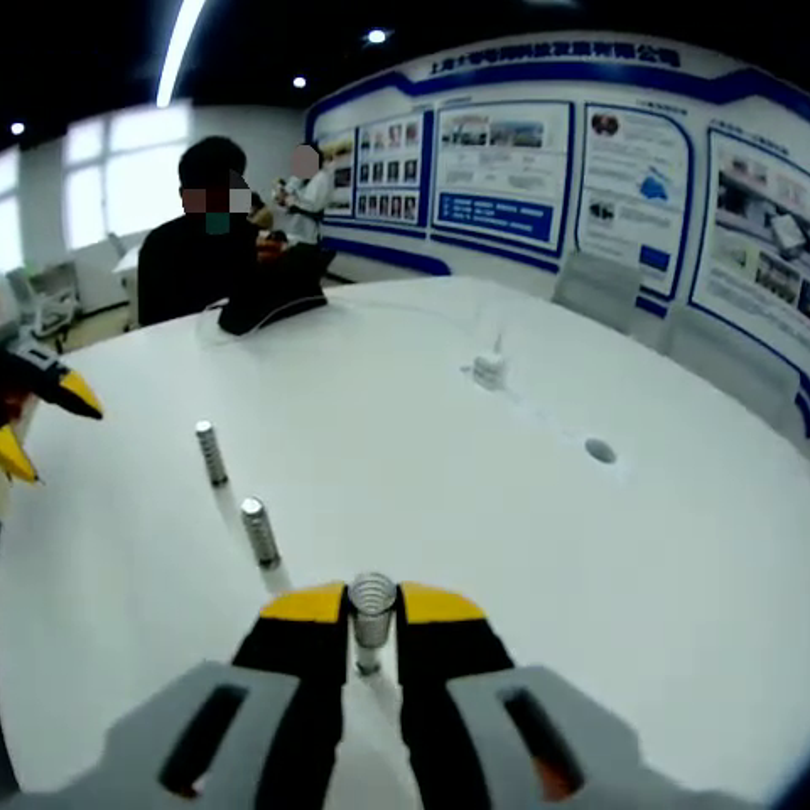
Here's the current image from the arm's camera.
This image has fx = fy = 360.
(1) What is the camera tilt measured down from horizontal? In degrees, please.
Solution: 32 degrees
